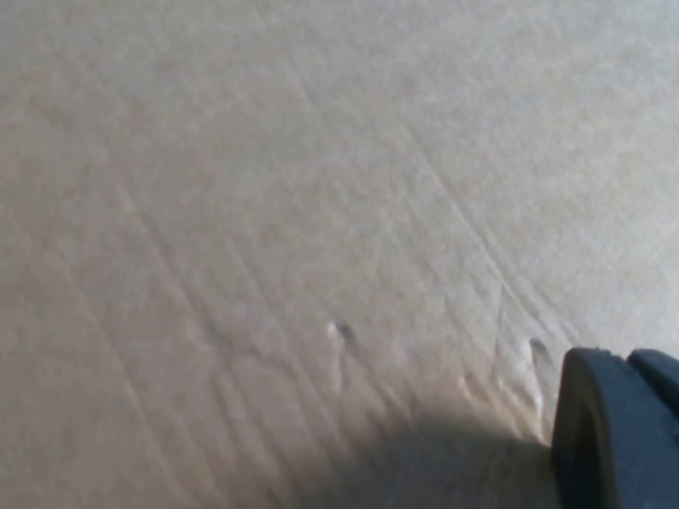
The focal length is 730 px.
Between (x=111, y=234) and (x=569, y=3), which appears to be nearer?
(x=111, y=234)

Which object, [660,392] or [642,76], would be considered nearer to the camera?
[660,392]

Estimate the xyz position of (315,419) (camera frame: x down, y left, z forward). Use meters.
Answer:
(0.020, 0.003, 0.090)

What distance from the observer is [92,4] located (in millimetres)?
108

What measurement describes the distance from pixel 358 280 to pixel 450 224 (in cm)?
1.9

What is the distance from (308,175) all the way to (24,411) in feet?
0.158

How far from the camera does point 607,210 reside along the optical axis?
122mm

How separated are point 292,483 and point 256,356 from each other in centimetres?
1.6

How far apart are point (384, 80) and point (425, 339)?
0.147ft

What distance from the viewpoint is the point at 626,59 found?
14.3 cm

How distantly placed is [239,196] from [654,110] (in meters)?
0.084

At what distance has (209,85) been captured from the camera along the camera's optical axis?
0.107 meters

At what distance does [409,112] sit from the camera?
118 mm

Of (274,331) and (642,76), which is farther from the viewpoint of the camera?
(642,76)

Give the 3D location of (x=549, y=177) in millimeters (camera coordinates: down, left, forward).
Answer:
(-13, -35, 122)

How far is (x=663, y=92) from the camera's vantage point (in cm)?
14.2

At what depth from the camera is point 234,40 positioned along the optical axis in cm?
11.3

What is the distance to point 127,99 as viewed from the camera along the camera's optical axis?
0.334 ft

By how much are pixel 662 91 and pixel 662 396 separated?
0.243ft

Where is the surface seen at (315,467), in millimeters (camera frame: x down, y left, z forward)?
(25, 3, 87)

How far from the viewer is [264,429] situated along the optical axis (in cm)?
8.7
